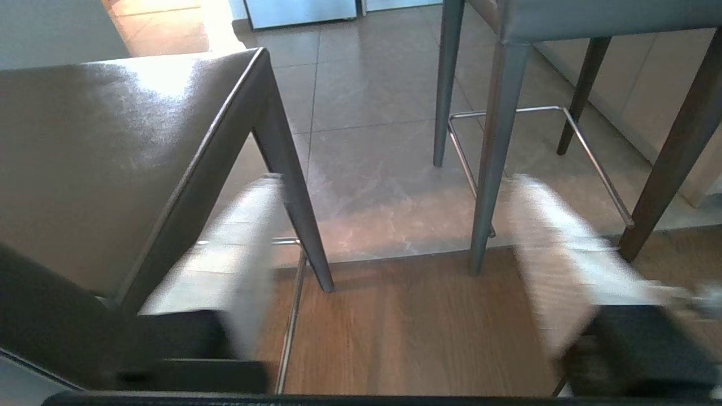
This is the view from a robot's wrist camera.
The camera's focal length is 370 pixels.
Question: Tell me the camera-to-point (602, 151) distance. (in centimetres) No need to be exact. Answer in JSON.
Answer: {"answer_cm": 117}

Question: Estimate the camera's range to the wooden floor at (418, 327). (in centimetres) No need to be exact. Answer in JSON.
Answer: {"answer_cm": 81}

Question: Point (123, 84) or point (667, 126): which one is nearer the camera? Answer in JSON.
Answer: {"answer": "point (123, 84)"}

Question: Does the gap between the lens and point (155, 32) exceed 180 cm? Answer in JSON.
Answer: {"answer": true}

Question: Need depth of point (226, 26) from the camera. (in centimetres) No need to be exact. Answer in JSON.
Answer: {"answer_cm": 235}

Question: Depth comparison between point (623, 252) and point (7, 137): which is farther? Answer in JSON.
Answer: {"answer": "point (623, 252)"}

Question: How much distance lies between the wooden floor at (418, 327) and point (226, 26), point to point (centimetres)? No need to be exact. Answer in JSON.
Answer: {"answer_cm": 233}

